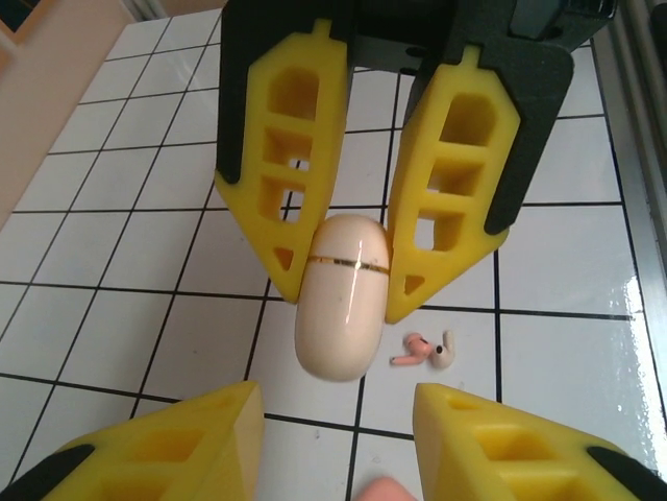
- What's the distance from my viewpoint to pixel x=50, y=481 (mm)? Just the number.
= 55
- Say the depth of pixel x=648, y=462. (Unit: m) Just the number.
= 0.254
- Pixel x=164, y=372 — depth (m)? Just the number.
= 0.372
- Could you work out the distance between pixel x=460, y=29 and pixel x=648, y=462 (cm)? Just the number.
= 30.0
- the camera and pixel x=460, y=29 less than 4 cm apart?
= no
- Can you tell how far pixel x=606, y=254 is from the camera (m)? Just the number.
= 0.320
